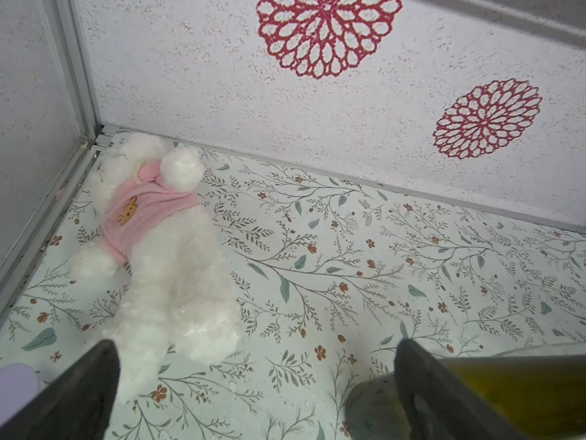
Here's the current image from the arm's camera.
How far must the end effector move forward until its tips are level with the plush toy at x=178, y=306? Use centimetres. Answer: 13.8 cm
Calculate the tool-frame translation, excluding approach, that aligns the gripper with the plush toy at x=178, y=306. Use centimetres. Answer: left 7.9 cm, down 13.2 cm
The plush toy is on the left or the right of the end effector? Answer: left
